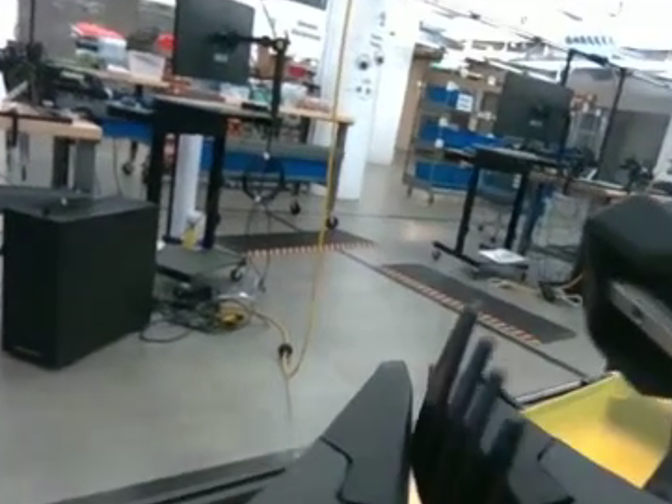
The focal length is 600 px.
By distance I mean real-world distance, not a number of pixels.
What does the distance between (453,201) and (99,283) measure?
13.924 ft

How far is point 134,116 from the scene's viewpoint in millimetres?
3120

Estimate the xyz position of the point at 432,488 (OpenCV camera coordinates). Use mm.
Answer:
(15, 36, 90)

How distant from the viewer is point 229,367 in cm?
256.6

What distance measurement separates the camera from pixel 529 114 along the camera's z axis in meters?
4.38

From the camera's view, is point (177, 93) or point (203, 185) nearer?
point (177, 93)

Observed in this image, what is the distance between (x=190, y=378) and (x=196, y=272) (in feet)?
2.94

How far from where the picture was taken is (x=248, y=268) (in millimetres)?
3825

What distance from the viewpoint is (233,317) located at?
9.918ft

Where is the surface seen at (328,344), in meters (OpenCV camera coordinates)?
(-0.035, 0.458, 2.947)

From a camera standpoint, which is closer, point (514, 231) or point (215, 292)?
point (215, 292)

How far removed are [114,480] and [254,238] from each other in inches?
111.30

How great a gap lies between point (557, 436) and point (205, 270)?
2.88 meters

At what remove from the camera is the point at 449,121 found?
5.82m

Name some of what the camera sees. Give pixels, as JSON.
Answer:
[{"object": "tines", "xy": [456, 361]}]

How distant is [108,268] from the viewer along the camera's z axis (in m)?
2.44

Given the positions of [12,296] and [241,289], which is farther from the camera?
[241,289]

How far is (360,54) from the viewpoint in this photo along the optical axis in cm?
574.8
